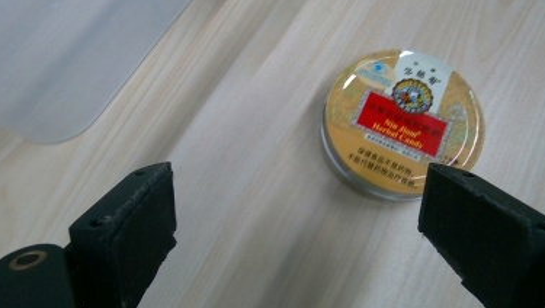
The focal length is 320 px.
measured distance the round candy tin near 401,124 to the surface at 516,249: 8.3 cm
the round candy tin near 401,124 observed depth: 14.0 cm
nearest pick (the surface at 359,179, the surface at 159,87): the surface at 359,179
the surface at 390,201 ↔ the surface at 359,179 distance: 3.0 cm
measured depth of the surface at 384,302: 14.0 cm
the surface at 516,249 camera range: 6.4 cm
